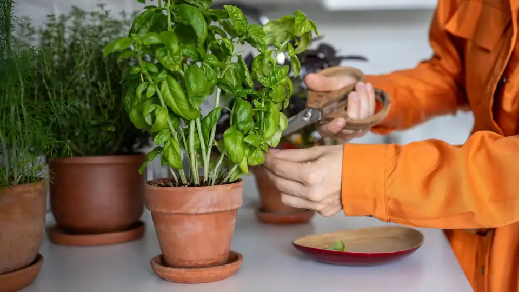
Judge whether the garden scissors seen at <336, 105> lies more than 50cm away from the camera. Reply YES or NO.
YES

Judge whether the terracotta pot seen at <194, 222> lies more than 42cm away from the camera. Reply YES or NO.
YES

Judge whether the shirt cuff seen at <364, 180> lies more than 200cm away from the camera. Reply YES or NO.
NO

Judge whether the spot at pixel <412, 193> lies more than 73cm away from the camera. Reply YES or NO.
YES

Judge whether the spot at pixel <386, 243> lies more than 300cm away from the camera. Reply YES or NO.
NO

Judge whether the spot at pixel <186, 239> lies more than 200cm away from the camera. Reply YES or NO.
NO

